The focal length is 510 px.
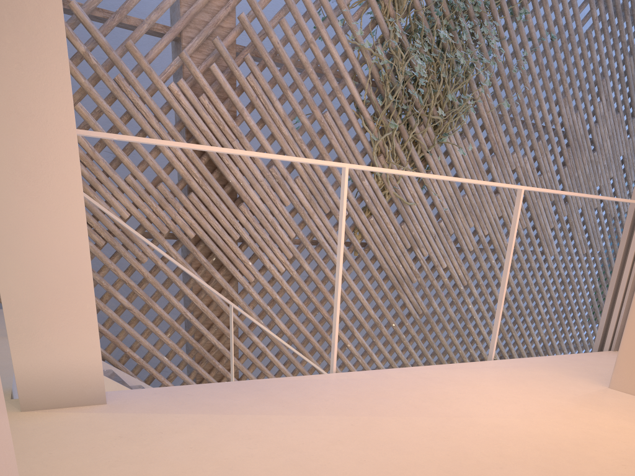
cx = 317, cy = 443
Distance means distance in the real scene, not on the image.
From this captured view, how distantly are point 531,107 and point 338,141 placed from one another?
152cm

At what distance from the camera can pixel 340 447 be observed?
0.86 meters

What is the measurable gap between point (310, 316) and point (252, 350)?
0.38 m

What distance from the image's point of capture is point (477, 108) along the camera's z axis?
299cm

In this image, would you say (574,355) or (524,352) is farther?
(524,352)

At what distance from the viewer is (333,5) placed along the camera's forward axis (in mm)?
3650

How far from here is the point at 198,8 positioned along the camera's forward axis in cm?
209

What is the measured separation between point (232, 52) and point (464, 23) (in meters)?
1.35

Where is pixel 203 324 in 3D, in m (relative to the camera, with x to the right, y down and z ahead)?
(-0.58, -0.60, 2.59)

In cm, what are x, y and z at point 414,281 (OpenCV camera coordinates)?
(60, -100, 315)

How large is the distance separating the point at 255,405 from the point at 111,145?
1640 mm

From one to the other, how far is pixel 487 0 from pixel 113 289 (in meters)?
2.57

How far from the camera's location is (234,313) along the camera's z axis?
2570 mm

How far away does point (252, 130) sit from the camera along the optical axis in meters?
2.33

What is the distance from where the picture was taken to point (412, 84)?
2679 millimetres

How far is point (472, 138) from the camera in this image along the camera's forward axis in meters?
3.10

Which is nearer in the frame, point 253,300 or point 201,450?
point 201,450

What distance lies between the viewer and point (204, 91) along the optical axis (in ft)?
7.11

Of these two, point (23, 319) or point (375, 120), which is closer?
point (23, 319)

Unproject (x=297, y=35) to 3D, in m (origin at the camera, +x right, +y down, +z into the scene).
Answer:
(-0.14, -2.89, 3.61)

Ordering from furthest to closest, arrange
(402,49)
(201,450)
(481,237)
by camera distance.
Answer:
(481,237) → (402,49) → (201,450)

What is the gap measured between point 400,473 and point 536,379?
2.60 feet

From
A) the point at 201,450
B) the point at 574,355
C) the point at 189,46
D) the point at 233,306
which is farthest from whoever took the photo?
the point at 189,46
